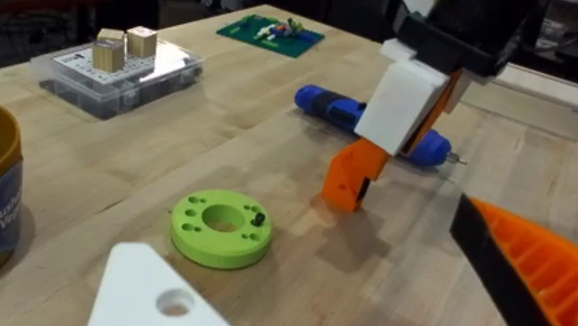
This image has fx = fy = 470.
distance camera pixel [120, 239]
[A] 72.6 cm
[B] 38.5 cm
B

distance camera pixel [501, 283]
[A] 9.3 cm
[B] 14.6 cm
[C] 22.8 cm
B

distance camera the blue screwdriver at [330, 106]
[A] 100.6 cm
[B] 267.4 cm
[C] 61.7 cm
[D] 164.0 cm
C

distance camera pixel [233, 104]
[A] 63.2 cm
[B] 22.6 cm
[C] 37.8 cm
A

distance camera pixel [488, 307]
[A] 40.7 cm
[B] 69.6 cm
A

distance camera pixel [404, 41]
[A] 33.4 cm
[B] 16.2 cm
A

